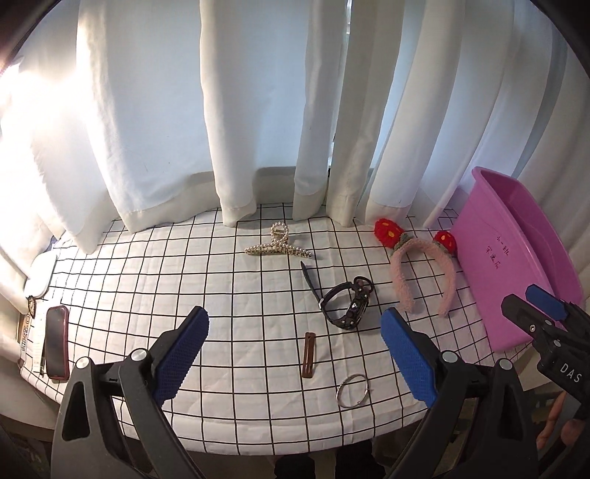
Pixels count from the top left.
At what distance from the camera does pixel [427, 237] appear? 0.442 m
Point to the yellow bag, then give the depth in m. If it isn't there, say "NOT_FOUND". NOT_FOUND
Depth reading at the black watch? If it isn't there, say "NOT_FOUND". 0.347 m
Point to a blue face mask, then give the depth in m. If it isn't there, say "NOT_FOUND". NOT_FOUND
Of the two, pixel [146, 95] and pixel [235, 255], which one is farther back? Pixel [235, 255]
